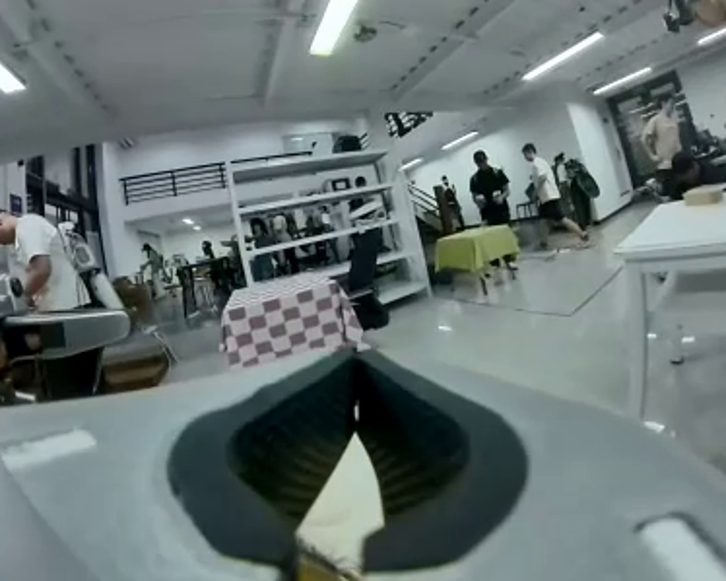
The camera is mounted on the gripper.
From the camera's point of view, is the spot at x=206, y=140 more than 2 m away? Yes
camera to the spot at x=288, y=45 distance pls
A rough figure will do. Approx. 2.0 m
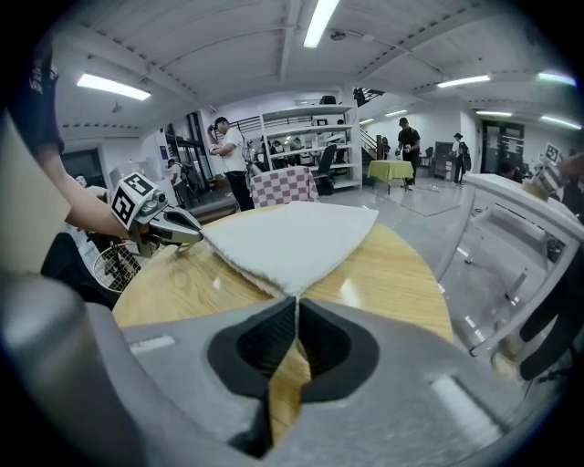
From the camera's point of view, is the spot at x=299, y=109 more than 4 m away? No
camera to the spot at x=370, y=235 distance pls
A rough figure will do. Approx. 0.2 m
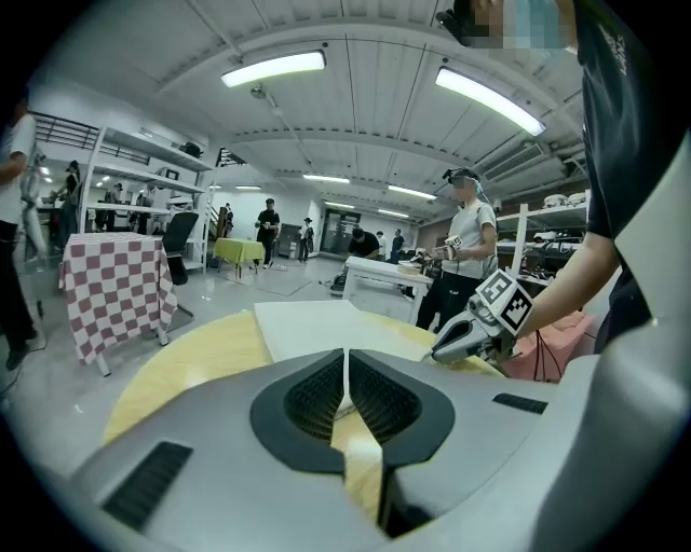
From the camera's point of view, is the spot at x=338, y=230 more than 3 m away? Yes
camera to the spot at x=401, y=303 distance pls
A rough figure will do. Approx. 1.2 m
